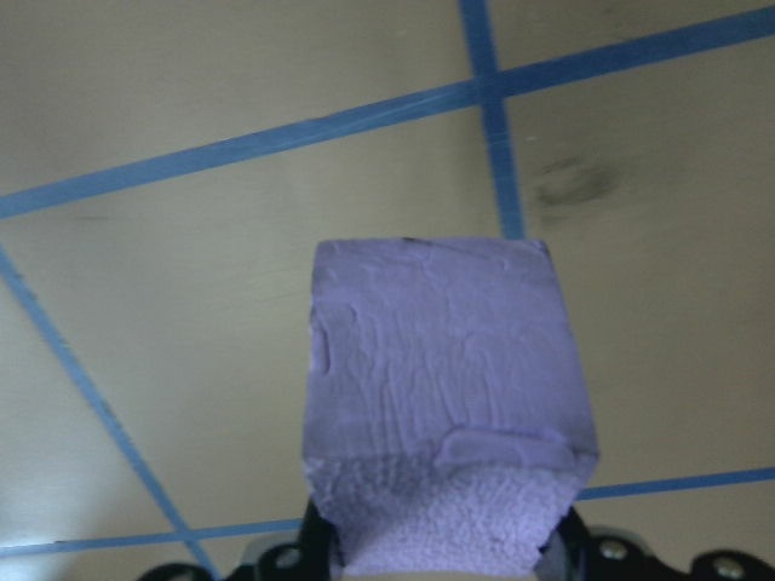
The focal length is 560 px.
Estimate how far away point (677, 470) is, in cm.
31.2
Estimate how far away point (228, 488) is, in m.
0.347
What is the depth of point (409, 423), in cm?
11.3
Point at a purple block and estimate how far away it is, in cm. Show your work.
Location: (442, 406)
Opposite edges: (305, 406), (590, 406)
Span in pixels = 590 - 305 = 285 px
Actual span ~ 5.9 cm
Depth = focal length * actual span / span in pixels = 560 * 5.9 / 285 = 11.6 cm
